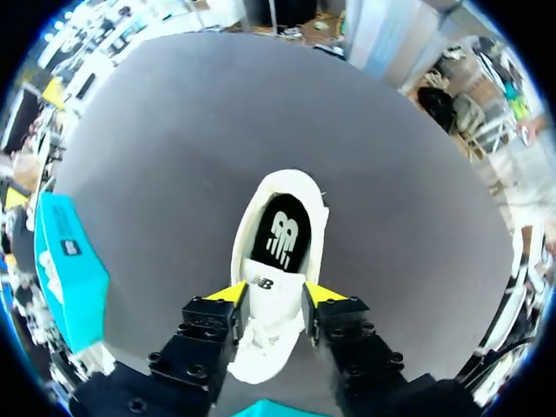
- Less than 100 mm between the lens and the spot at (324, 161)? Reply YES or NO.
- NO
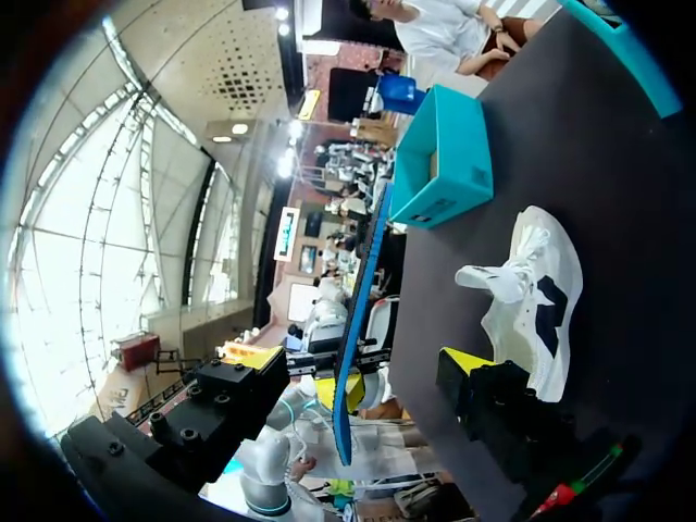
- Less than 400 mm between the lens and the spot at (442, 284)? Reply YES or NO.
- NO
